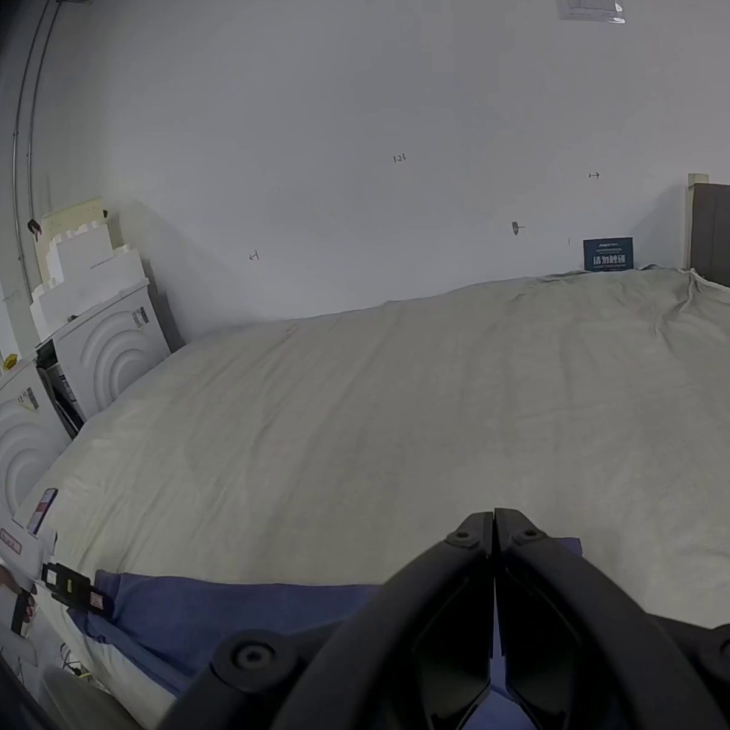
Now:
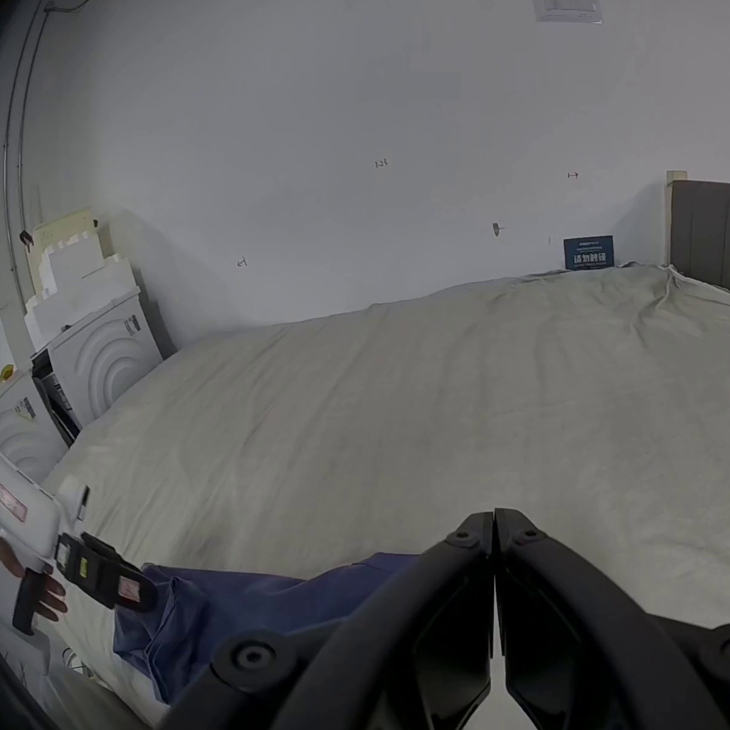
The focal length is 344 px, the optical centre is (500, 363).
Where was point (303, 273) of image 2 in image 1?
[316, 268]
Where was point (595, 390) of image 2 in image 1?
[624, 394]
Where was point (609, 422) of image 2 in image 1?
[640, 427]
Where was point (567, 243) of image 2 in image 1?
[587, 244]
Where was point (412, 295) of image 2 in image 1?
[428, 293]
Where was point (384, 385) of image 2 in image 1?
[403, 384]
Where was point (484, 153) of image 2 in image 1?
[505, 150]
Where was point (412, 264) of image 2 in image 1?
[429, 261]
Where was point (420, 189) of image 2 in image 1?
[439, 185]
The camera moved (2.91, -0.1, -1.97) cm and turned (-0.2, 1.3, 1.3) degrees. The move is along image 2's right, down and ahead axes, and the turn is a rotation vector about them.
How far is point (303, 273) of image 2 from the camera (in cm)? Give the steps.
Same point in image 1: (316, 268)
Lens distortion: too large to triangulate
Depth by eye ≈ 110.8 cm
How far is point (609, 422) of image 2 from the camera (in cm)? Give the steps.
Same point in image 1: (640, 427)
Lens distortion: too large to triangulate
Depth by eye ≈ 46.0 cm
